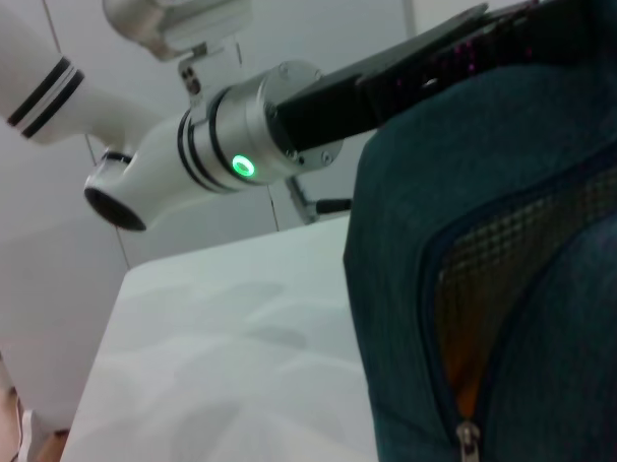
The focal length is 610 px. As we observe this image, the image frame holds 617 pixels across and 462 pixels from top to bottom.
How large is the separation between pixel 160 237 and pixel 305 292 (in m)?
0.824

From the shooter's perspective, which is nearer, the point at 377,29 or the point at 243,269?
the point at 243,269

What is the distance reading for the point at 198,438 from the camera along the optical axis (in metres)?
0.424

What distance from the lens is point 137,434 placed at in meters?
0.440

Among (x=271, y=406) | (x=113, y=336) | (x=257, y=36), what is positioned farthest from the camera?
(x=257, y=36)

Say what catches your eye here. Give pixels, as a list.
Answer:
- pear (469,387)

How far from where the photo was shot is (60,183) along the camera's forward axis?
4.122 feet

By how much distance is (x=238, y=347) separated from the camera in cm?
51.4

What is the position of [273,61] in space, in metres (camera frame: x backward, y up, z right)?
(-1.114, 0.306, -0.062)

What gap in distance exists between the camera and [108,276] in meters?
1.336

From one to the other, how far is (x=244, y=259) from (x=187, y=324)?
123mm

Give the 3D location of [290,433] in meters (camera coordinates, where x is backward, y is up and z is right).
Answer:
(-0.410, -0.134, -0.012)

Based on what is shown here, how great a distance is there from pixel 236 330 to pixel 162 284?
0.149 meters

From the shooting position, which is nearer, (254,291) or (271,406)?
(271,406)

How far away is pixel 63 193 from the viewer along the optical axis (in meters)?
1.265

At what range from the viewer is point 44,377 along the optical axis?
1419mm

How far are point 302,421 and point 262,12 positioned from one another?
84.3 centimetres

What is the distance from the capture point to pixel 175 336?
549mm
